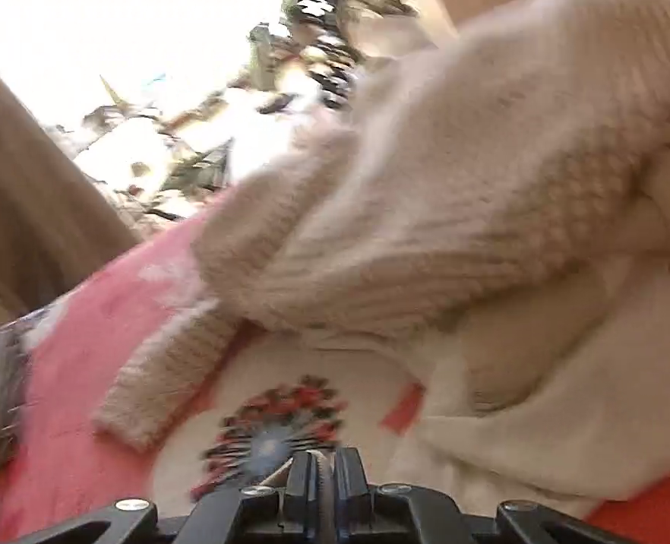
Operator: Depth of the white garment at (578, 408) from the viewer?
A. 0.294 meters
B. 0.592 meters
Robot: A.
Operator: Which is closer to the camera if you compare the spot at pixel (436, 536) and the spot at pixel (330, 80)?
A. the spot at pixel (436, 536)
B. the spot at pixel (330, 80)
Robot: A.
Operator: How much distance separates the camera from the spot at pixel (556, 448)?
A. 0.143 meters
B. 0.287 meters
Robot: B.
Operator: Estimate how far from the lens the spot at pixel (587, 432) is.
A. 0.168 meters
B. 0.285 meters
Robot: B.
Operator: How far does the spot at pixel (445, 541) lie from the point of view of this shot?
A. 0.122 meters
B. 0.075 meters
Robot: B.
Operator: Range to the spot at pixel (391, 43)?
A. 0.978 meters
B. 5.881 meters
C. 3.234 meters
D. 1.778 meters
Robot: D.
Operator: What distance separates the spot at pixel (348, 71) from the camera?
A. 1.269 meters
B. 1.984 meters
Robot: B.
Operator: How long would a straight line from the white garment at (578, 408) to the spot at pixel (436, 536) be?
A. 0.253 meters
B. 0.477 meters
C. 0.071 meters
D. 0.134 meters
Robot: A.
